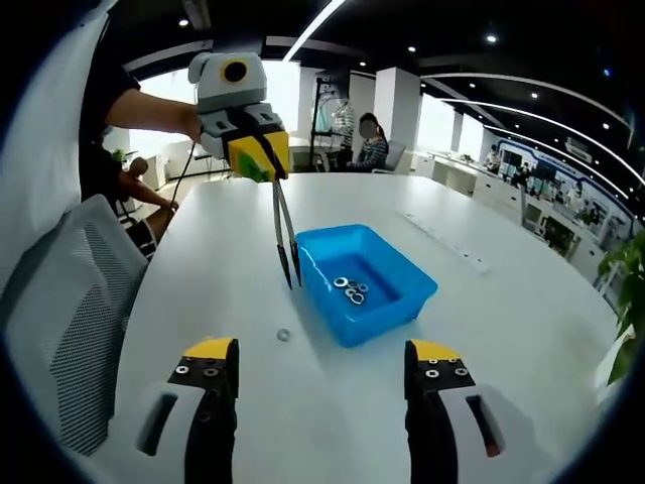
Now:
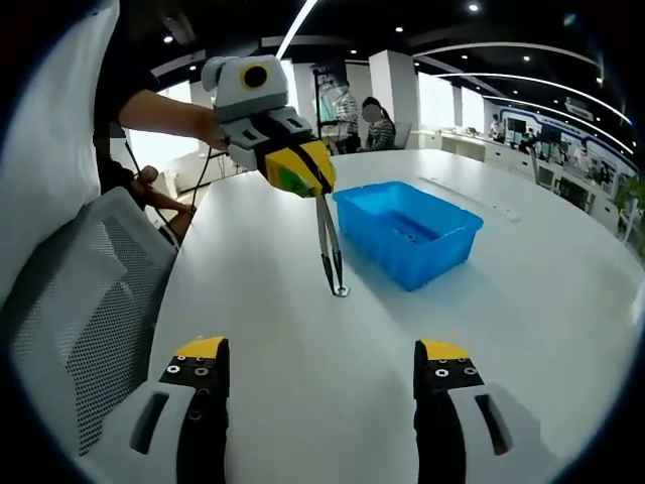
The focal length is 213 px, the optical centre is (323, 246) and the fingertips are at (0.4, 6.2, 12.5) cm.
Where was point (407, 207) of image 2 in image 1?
[369, 253]
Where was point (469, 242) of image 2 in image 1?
[417, 307]
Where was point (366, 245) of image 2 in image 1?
[314, 291]
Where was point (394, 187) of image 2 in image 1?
[359, 231]
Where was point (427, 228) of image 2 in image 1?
[384, 278]
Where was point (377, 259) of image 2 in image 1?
[321, 307]
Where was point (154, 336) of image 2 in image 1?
[123, 345]
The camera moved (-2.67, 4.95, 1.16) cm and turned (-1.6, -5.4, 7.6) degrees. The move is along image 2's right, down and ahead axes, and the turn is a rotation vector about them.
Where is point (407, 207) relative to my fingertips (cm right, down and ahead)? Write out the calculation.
Match in image 1: (369, 253)
Lens distortion: too large to triangulate
Depth ≈ 30.6 cm
Right of the camera ≈ 12.9 cm
Down from the camera ≈ -6.0 cm
From the fingertips = (right, down, depth) - fingertips = (12.9, -6.0, 30.6) - (0.4, 6.2, 12.5) = (12.5, -12.2, 18.1) cm
Would the fingertips close on that exact spot? no
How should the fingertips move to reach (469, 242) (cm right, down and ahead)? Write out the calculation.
Match in image 1: (417, 307)
Lens distortion: too large to triangulate
Depth ≈ 19.2 cm
Right of the camera ≈ 15.7 cm
Down from the camera ≈ -0.4 cm
From the fingertips = (right, down, depth) - fingertips = (15.7, -0.4, 19.2) - (0.4, 6.2, 12.5) = (15.3, -6.6, 6.7) cm
Would the fingertips close on that exact spot? no
